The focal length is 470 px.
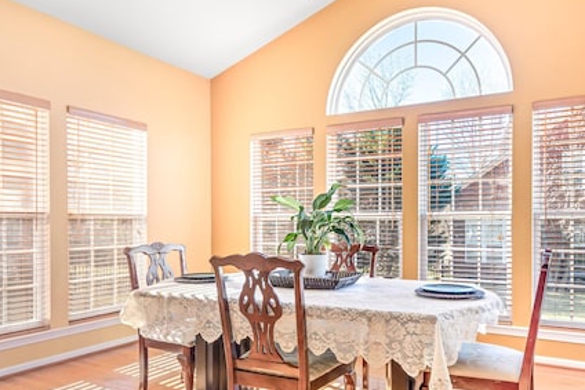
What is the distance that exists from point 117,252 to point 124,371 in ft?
3.94

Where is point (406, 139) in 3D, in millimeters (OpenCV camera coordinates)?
(1042, -499, 4275)

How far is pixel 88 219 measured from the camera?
4300 mm

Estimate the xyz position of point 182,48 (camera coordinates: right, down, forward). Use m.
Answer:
(-1.09, -1.46, 4.92)

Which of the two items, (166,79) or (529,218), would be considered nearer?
(529,218)

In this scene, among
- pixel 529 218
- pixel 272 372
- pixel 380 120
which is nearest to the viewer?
pixel 272 372

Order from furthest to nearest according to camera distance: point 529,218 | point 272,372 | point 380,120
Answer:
1. point 380,120
2. point 529,218
3. point 272,372

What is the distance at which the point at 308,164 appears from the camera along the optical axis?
4.86 m

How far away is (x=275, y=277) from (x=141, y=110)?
2719 millimetres

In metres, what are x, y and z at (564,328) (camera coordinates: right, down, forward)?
(2.11, 1.03, 3.48)

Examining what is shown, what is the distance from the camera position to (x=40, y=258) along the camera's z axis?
3.94 m

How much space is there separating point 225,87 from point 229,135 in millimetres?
551

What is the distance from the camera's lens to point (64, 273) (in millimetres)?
4055

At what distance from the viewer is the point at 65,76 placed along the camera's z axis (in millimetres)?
4142

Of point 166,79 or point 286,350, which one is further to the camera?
point 166,79

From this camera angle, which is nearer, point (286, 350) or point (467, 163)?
point (286, 350)

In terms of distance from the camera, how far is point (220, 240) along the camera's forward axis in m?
5.42

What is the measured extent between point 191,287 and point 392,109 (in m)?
2.52

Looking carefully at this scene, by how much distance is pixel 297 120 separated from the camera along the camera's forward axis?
494cm

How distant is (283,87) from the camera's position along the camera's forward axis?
505 centimetres

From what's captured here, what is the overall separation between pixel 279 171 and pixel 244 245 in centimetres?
91

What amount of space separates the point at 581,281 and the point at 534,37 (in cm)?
195

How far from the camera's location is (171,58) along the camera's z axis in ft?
16.5
